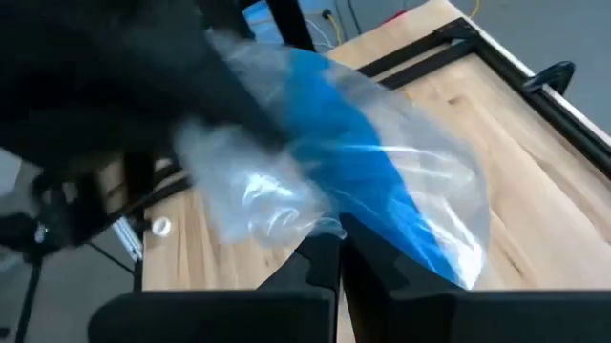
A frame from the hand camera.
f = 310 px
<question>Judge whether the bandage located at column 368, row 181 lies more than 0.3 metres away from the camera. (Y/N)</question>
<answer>N.</answer>
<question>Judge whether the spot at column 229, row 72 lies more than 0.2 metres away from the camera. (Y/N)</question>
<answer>N.</answer>
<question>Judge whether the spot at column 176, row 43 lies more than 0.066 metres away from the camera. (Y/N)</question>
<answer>Y.</answer>
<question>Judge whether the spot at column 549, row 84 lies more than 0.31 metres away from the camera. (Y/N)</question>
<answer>Y.</answer>
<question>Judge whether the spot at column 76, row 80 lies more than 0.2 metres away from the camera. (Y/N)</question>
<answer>N.</answer>
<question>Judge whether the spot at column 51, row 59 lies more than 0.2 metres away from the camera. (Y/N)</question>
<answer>N.</answer>
